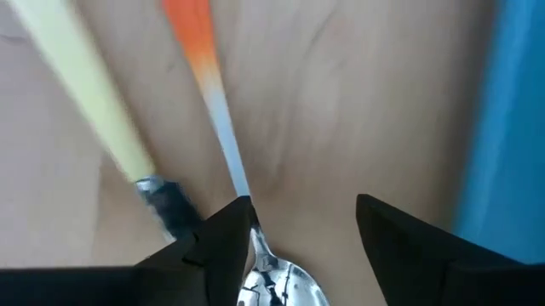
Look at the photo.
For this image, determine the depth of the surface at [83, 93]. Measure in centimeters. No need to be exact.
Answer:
10 cm
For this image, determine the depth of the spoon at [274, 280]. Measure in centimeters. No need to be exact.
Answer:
11 cm
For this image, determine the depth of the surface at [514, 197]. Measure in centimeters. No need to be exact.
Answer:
12 cm
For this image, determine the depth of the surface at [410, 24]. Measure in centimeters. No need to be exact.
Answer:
11 cm
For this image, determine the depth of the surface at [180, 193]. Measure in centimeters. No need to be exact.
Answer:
11 cm
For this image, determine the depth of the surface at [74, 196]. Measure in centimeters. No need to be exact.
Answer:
10 cm
